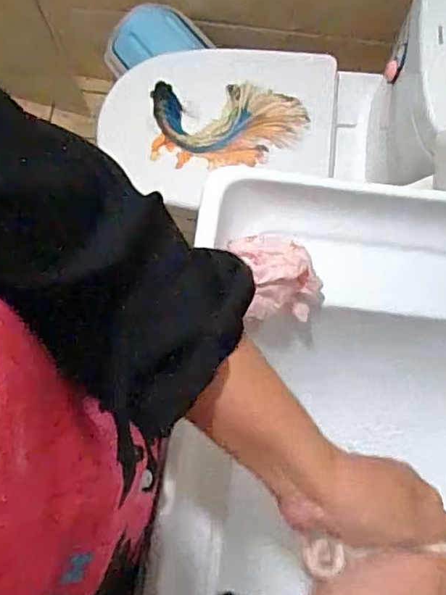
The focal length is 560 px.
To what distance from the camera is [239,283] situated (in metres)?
0.361

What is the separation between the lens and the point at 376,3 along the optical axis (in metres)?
1.154

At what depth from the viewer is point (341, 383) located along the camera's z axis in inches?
25.86

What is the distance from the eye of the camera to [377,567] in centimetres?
36.3

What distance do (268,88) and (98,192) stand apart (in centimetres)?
77.8

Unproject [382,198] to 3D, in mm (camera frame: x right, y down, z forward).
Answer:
(163, -101, 557)

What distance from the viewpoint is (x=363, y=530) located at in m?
0.359

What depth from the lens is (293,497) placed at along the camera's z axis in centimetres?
35.9

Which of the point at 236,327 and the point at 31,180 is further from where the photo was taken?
the point at 236,327

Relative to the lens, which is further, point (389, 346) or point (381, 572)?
point (389, 346)

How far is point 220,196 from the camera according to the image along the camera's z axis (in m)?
0.573

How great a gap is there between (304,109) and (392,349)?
1.738 feet

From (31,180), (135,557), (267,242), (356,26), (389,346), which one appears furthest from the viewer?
(356,26)

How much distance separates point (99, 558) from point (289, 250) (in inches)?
12.03

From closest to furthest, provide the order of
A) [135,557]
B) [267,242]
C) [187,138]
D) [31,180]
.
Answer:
[31,180]
[135,557]
[267,242]
[187,138]

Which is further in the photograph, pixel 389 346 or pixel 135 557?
pixel 389 346

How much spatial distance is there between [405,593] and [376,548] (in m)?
0.029

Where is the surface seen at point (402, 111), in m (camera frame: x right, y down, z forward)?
(0.330, -0.342, 0.992)

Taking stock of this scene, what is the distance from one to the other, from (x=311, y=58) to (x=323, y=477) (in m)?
0.875

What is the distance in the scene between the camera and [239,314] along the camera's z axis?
0.368 meters

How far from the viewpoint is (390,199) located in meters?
0.557

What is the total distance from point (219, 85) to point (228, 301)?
753 millimetres

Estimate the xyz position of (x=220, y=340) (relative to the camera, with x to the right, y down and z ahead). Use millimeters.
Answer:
(-1, 27, 371)
